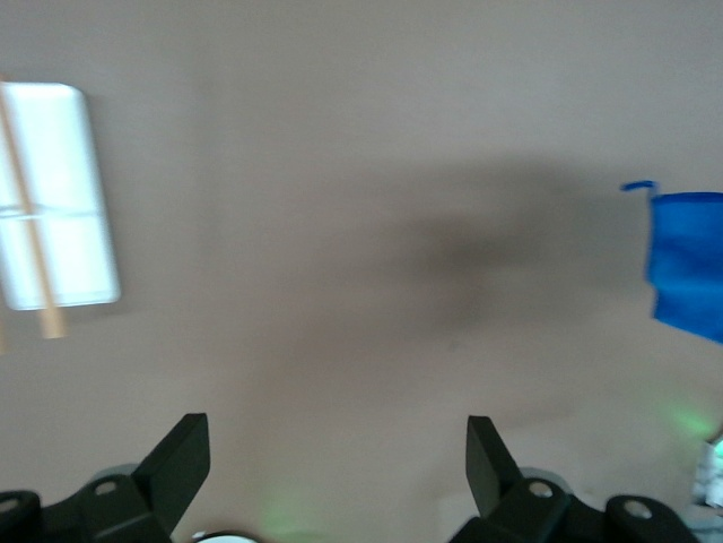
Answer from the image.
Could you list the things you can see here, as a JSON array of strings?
["two black gripper jaws", "blue item with a small loop or strap", "pale, bright rounded panel", "light wooden stick", "shiny silvery item at the right edge", "plain greyish surface"]
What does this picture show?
Two black gripper jaws reach over a plain greyish surface, with a bright pale panel and a wooden stick on the left and a blue item on the right.
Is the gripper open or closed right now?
Open, with jaws apart
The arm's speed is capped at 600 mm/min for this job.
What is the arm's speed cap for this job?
The arm's speed is capped at 600 mm/min.
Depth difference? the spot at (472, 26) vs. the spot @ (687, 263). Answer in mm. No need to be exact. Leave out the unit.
116
